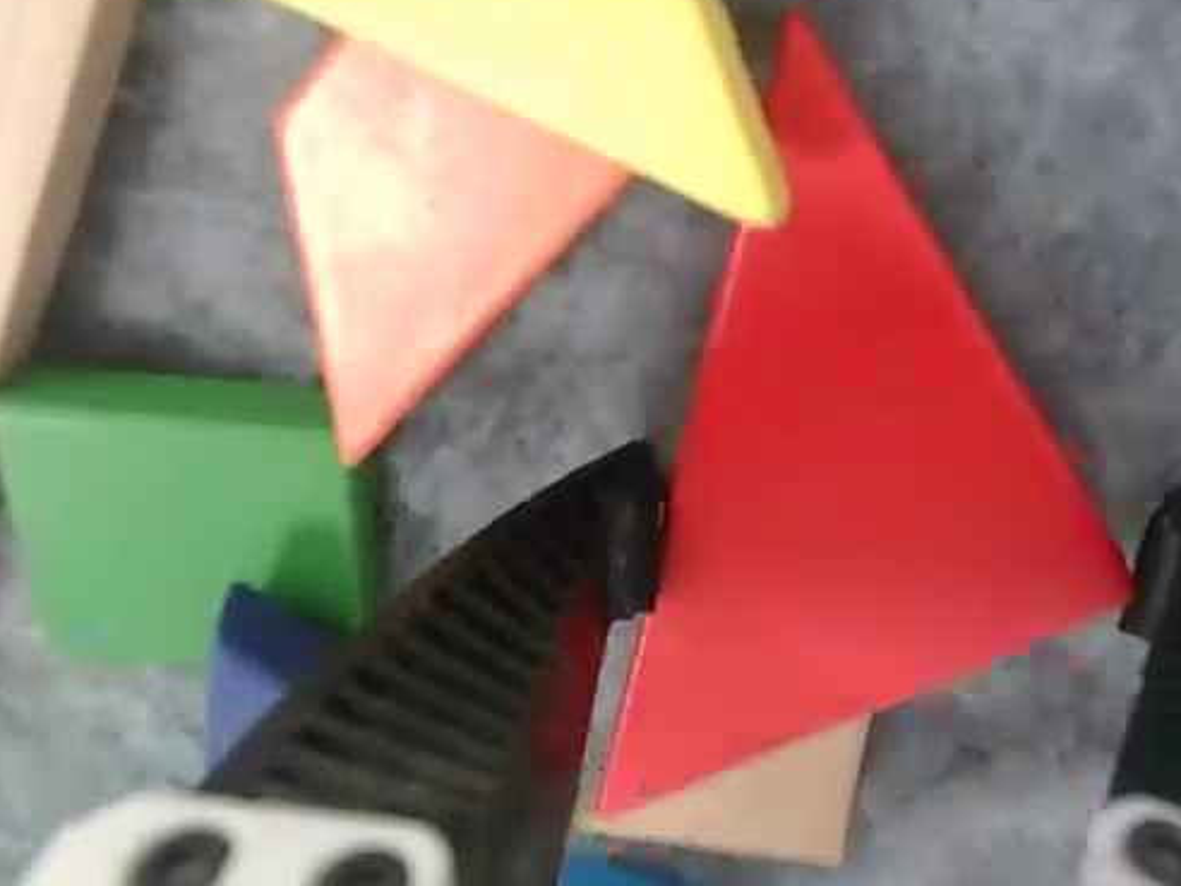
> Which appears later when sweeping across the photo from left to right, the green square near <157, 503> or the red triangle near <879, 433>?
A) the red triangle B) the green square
A
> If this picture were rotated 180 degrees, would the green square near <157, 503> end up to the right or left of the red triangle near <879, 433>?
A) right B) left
A
